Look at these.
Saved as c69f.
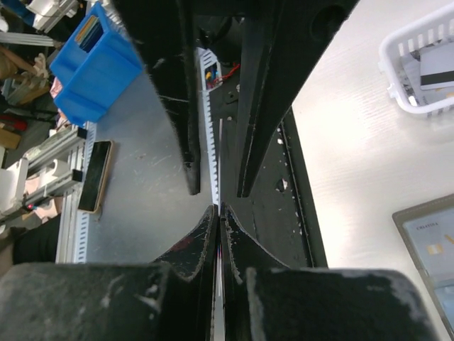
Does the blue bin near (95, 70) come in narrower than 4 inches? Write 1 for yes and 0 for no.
0
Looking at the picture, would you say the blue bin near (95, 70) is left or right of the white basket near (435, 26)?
left
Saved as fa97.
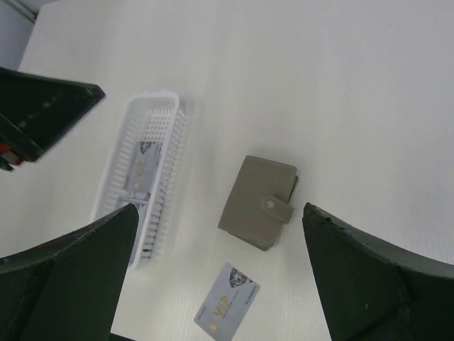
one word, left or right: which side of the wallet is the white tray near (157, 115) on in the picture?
left
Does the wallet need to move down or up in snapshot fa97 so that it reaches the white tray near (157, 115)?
up
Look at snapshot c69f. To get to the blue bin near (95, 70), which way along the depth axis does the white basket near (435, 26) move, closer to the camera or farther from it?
farther
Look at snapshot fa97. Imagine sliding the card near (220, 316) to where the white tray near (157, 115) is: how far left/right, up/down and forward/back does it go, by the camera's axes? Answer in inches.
left: 4.4 inches / up: 10.9 inches / forward: 5.1 inches
